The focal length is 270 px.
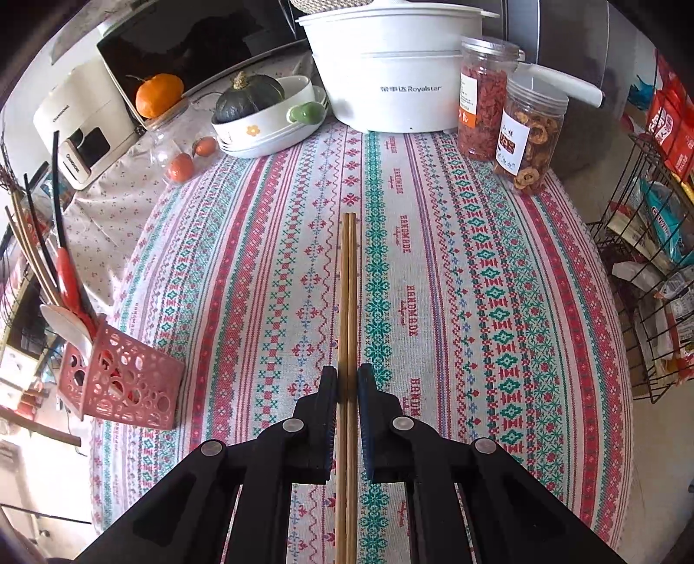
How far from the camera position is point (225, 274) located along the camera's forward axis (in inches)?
9.39

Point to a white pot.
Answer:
(390, 64)

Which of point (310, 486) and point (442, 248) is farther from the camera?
point (442, 248)

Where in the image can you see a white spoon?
(60, 322)

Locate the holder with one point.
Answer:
(122, 382)

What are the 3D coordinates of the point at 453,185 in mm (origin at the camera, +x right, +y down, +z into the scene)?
(104, -120, 233)

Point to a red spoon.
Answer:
(70, 277)

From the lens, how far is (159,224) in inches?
12.15

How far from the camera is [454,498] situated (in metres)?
0.046

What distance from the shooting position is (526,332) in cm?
16.3

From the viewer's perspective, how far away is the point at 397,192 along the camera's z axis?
241mm

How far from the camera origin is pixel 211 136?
0.347 metres

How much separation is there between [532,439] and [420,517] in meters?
0.144

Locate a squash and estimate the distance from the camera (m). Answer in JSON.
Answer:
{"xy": [249, 97], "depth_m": 0.244}

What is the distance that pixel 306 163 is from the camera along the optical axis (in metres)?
0.287

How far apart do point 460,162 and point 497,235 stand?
107mm

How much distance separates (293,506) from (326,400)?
0.402ft

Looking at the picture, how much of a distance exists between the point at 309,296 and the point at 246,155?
0.242 m

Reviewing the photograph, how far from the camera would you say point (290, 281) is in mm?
221

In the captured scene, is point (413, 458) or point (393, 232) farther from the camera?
point (393, 232)

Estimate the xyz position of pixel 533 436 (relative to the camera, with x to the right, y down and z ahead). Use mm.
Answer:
(123, 88, 131)

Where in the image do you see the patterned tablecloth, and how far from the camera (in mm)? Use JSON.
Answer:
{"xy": [477, 304], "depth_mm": 180}

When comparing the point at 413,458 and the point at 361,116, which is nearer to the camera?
the point at 413,458
